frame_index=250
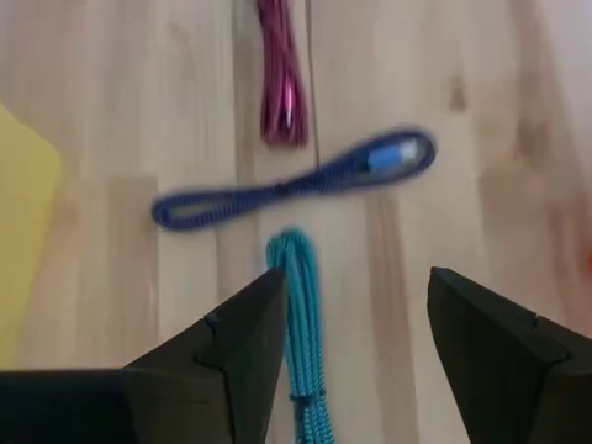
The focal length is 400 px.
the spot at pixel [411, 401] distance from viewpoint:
200 millimetres
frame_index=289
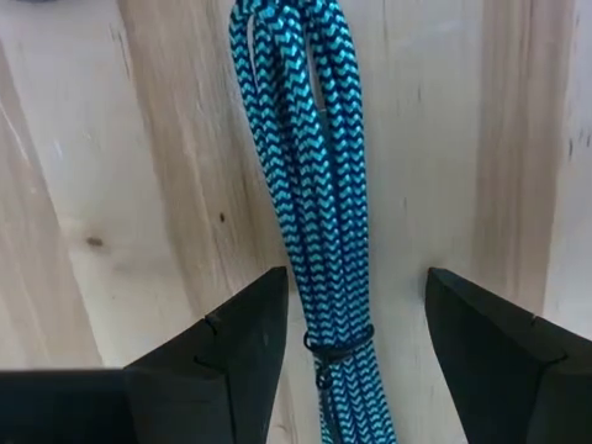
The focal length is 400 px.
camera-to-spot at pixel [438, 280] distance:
95 millimetres
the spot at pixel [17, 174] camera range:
113 millimetres
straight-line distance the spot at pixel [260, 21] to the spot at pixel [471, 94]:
49 millimetres
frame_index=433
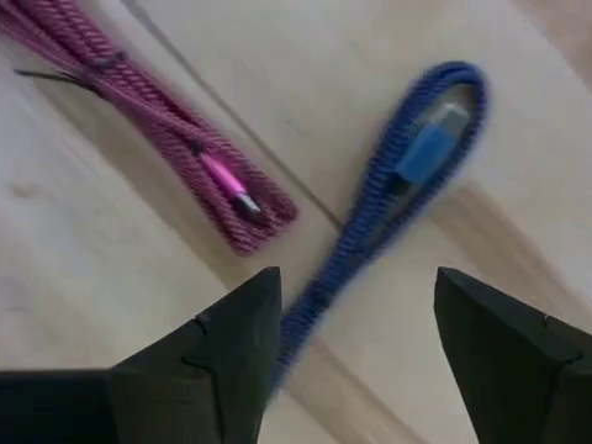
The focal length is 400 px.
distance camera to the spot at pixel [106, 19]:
141 millimetres
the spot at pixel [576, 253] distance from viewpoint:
124 millimetres
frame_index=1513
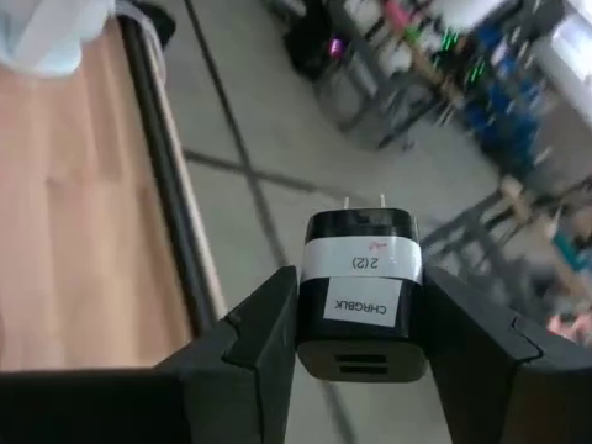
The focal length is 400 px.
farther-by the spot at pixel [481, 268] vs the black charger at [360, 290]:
2806 millimetres
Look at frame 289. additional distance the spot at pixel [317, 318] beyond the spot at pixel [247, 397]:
37 millimetres
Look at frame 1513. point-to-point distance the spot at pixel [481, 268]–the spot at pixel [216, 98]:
2193 millimetres
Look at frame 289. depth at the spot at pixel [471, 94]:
87 millimetres
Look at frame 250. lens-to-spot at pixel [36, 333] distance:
223 millimetres
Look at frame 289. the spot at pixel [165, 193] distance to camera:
108 millimetres
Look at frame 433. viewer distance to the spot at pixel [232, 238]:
134 millimetres
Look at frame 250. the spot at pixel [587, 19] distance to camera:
216 millimetres
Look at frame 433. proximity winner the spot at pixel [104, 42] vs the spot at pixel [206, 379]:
the spot at pixel [206, 379]
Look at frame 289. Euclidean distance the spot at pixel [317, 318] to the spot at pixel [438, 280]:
32 millimetres
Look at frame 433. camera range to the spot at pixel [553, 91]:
118 millimetres
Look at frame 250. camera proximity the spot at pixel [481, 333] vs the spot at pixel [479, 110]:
the spot at pixel [481, 333]
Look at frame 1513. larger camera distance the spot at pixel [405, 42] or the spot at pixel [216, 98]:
the spot at pixel [405, 42]
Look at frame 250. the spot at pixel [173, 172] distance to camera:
228 millimetres
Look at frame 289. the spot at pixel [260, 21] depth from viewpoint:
84 millimetres
